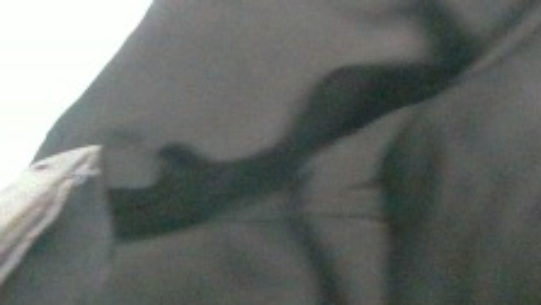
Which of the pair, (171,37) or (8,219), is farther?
(171,37)

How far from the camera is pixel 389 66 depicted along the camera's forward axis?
22.1 centimetres

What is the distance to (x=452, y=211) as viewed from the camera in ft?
0.64

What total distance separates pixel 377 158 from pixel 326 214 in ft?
0.11

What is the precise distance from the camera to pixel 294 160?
0.715ft

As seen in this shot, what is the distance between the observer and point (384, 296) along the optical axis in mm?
197

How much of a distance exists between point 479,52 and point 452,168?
0.177ft

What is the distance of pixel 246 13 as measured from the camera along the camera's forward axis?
0.22 meters

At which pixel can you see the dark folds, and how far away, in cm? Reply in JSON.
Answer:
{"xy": [454, 163], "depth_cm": 20.3}

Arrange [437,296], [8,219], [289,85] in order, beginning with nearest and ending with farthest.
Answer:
1. [8,219]
2. [437,296]
3. [289,85]

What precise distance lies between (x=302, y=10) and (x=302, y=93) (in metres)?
0.04

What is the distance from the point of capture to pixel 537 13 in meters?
0.21

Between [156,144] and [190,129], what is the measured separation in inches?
0.55

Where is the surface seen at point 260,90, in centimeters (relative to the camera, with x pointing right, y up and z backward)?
(-0.4, 2.5, -21.4)

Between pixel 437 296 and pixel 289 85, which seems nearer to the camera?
pixel 437 296

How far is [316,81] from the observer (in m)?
0.22

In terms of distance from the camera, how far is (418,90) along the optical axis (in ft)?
0.74

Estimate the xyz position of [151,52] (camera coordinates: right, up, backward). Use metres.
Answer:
(-0.046, 0.040, -0.207)
